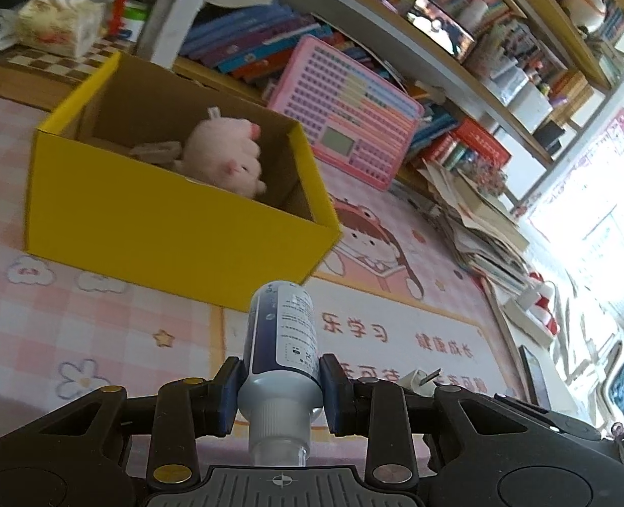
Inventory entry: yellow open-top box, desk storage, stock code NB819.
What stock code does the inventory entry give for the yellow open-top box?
The stock code given is NB819.
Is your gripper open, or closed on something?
It is closed on a bottle.
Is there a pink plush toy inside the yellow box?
Yes, a pink plush toy is inside the yellow box.
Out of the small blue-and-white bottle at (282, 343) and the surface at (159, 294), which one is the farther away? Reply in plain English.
I think the surface at (159, 294).
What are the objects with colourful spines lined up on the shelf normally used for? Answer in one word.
Reading
